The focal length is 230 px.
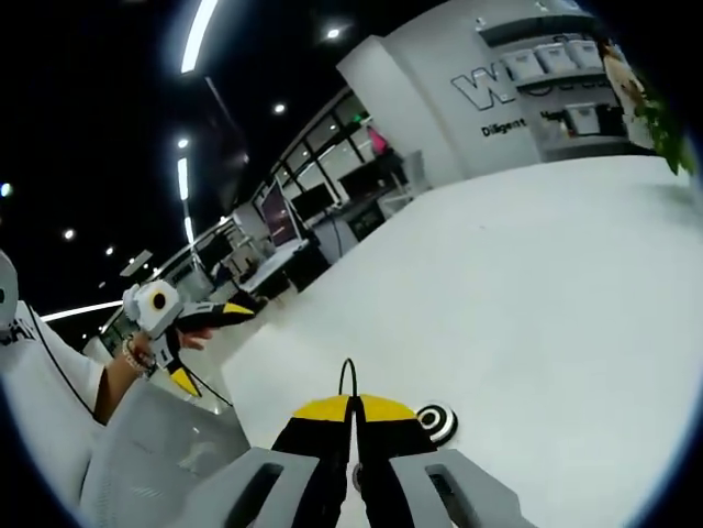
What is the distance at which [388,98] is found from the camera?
190.0 centimetres

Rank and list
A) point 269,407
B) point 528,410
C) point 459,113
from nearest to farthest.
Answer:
point 528,410 → point 269,407 → point 459,113

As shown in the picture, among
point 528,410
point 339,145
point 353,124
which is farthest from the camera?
point 339,145

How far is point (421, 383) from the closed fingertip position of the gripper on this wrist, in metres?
0.135

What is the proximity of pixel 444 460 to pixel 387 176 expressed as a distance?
267.9cm

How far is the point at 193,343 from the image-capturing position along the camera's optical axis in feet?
1.085

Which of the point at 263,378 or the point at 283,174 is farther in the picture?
the point at 283,174

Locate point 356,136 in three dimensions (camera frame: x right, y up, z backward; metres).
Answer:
(0.019, 2.253, -3.175)

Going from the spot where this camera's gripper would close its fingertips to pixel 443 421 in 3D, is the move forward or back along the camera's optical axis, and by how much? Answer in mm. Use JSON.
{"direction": "forward", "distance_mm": 34}

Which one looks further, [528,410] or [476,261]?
[476,261]

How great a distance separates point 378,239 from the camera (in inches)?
30.59

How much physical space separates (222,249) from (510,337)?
3623 millimetres

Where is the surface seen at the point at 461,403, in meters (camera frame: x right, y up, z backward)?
(0.101, -0.116, -0.183)

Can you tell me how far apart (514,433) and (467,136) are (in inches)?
99.28

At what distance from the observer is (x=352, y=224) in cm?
223.2

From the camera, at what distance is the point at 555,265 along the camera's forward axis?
245mm

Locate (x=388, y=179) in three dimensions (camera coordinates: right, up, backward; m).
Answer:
(0.370, 1.124, -2.423)

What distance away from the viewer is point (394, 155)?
227.0cm

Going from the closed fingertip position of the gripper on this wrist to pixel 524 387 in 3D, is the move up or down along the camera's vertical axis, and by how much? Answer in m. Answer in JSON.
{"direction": "down", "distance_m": 0.036}

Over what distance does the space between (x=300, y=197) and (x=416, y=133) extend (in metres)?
1.496

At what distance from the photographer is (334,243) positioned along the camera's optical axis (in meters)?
2.194

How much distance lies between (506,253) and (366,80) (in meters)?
2.666

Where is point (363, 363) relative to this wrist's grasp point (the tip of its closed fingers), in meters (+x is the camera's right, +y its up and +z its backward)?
(0.007, -0.052, -0.181)

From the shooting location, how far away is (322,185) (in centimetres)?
270.1

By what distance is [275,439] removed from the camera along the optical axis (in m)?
0.246

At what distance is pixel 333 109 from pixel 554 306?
4017mm

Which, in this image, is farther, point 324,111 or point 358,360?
point 324,111
